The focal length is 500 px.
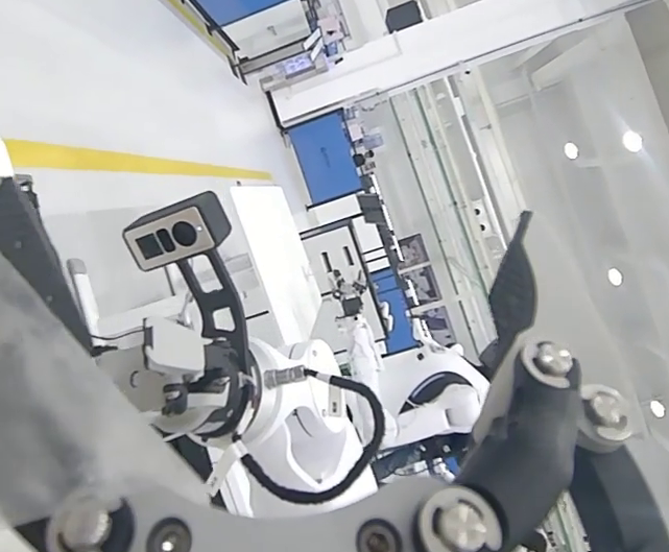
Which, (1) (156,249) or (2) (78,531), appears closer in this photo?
(2) (78,531)

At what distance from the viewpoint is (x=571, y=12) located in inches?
169.41

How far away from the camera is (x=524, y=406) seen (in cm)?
7.7

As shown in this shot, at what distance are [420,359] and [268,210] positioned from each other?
808 millimetres

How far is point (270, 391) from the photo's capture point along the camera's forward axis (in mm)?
349

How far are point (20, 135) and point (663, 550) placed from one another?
188.8 cm

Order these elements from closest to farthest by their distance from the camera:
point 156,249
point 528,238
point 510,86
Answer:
1. point 528,238
2. point 156,249
3. point 510,86

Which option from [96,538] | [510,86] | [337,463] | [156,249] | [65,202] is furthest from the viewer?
[510,86]

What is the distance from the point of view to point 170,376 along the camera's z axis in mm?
273

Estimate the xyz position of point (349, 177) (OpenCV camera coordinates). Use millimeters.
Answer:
(205, -1277, 6471)

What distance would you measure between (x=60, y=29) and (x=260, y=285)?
153.3 centimetres

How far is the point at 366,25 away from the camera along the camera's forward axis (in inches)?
226.06

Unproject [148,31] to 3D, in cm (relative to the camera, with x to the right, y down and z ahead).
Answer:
(-123.1, -162.4, 300.9)

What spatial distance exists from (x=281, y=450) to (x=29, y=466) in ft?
1.087

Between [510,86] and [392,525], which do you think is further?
[510,86]

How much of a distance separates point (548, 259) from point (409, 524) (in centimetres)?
6.5

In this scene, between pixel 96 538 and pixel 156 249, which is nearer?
pixel 96 538

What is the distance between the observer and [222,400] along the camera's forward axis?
30.5 cm

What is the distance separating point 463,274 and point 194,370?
6730 mm

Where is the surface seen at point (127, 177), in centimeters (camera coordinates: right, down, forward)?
(-97.7, -45.8, 224.4)

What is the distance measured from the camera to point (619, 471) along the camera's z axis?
84 mm

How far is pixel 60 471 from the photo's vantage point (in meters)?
0.070

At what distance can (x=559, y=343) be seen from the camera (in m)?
0.092
